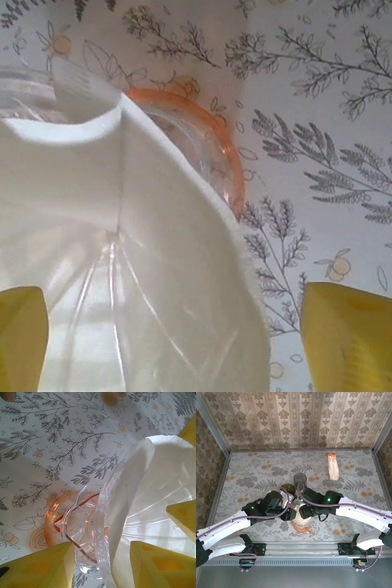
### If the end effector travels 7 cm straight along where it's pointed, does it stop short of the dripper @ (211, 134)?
yes

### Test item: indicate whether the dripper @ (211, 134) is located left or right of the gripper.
right

